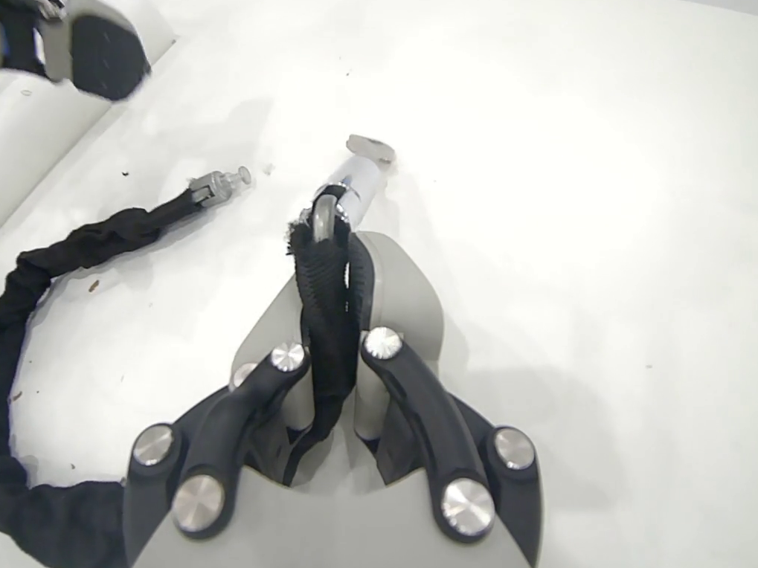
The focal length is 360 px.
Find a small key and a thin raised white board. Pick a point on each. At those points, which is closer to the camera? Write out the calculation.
Small key: pixel (372, 145), depth ≈ 18.1 cm
Thin raised white board: pixel (32, 128), depth ≈ 30.1 cm
Compare the depths: 18.1 < 30.1
Answer: small key
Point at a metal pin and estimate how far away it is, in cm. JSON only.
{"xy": [222, 184], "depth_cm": 21.0}
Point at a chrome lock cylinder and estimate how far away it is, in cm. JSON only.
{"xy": [359, 181], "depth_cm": 14.0}
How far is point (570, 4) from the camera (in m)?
0.178
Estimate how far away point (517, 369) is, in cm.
12.1
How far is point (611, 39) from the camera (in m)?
0.161
